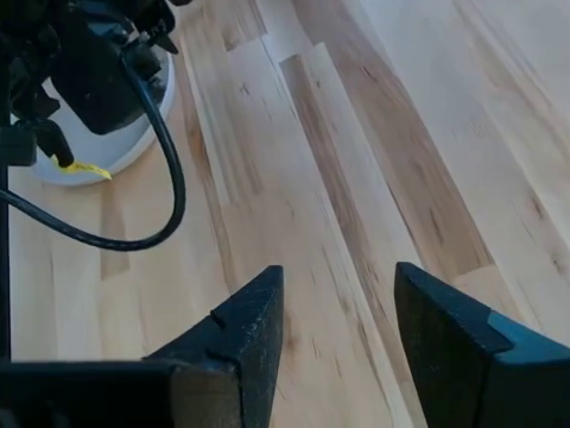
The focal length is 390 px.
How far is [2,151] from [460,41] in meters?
0.318

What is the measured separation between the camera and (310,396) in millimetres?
260

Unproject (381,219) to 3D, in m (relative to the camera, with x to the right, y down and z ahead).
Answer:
(0.071, 0.004, 0.280)

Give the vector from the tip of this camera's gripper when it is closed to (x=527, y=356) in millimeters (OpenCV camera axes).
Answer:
(22, 3, -51)

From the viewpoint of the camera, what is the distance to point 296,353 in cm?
27.2

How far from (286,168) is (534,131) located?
0.184 meters

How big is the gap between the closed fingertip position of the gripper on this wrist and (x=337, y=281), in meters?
0.173

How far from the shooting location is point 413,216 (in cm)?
27.3

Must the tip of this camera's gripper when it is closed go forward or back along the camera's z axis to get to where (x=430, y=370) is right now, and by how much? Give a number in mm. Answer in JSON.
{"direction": "back", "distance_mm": 29}

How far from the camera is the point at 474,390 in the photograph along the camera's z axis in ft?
0.208

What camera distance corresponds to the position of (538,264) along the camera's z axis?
0.237 m

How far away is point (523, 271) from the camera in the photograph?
0.239 meters

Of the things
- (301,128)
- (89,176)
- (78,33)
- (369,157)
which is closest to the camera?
(78,33)

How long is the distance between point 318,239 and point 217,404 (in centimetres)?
24.4

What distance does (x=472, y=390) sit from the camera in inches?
2.52

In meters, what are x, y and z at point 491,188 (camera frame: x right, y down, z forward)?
(0.143, -0.018, 0.260)

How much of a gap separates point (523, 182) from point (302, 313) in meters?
0.178

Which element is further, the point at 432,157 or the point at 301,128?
the point at 301,128

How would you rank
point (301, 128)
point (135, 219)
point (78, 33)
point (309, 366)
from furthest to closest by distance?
point (135, 219)
point (301, 128)
point (309, 366)
point (78, 33)

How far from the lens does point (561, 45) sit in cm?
27.3

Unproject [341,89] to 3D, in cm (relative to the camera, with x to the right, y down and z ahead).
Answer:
(4.8, -10.5, 32.3)

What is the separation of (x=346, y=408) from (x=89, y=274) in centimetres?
24.9

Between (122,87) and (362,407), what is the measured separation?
9.99 inches

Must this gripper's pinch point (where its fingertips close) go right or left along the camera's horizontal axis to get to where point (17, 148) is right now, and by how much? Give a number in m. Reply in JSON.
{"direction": "left", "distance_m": 0.155}

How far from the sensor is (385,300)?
0.263 m

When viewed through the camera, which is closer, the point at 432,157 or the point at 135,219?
the point at 432,157

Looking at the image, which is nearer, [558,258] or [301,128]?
[558,258]
